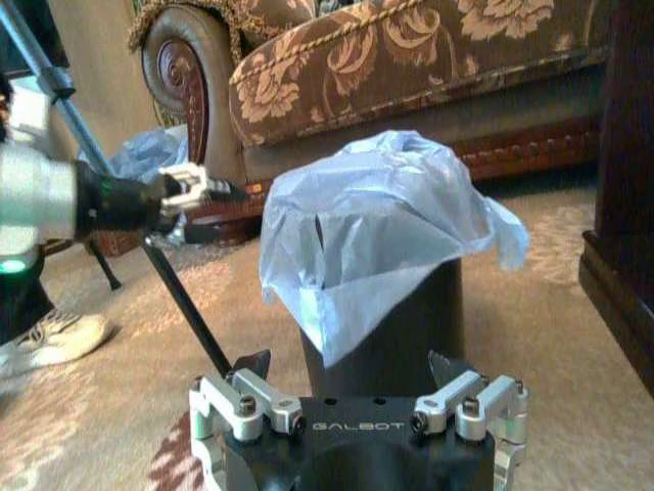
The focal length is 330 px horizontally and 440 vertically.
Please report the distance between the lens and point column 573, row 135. 833 mm
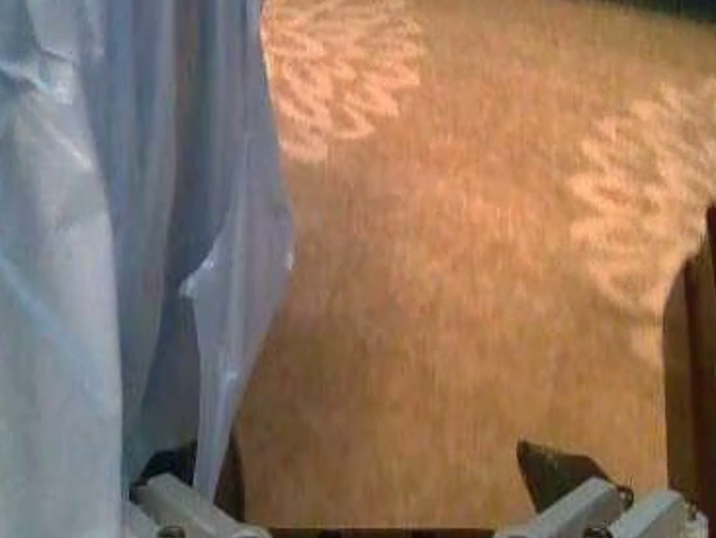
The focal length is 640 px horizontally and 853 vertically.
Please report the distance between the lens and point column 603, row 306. 455 mm
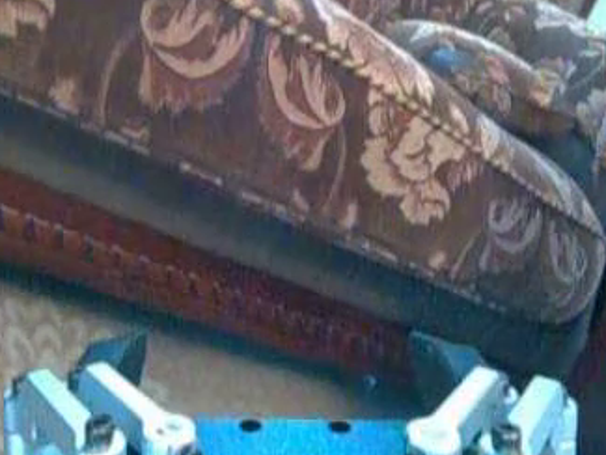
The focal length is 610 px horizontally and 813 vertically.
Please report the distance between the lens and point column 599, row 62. 1366 mm
